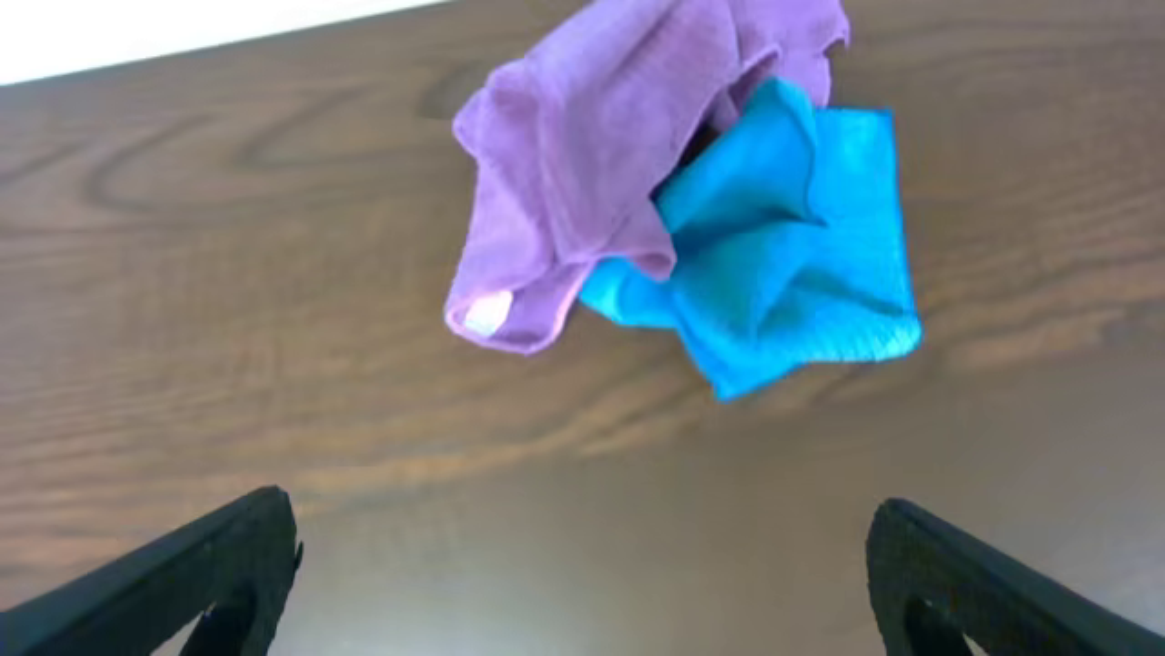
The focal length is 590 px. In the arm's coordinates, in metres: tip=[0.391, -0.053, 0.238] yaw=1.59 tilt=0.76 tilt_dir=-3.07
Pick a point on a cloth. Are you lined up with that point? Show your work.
Cloth: pixel (783, 297)
Where the gripper would land if lowered vertically: (600, 533)
Error right in the picture ≈ 0.098 m
Error up in the picture ≈ 0.118 m
Picture right, in the arm's axes = (cos(yaw), sin(yaw)) = (cos(1.59), sin(1.59)) = (-0.019, 1.000)
Picture up, in the arm's axes = (-sin(yaw), cos(yaw)) = (-1.000, -0.019)
Move = error right × picture right + error up × picture up = 0.098 × (-0.019, 1.000) + 0.118 × (-1.000, -0.019) = (-0.120, 0.096) m
Target = tip + move = (0.391, -0.053) + (-0.120, 0.096) = (0.271, 0.043) m
Distance to move = √((-0.120)² + 0.096²) = 0.154 m
Lined up (within 0.02 m)? 0.154 ≥ 0.02, so no
